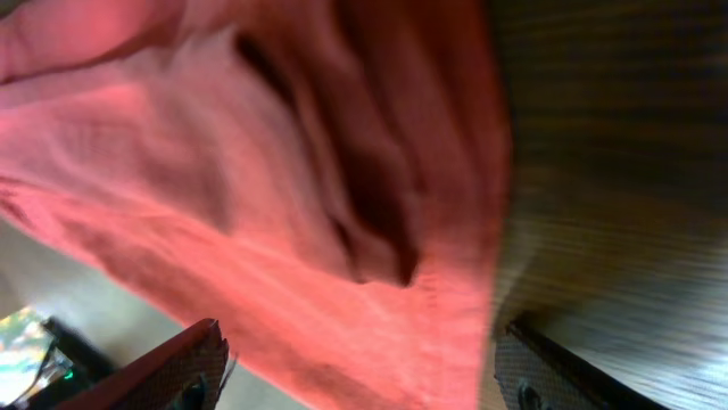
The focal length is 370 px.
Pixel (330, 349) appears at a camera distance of 0.15 m.
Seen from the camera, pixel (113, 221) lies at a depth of 0.22 m.
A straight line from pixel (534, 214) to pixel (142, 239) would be 0.21 m long.
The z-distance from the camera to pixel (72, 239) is 0.28 m.
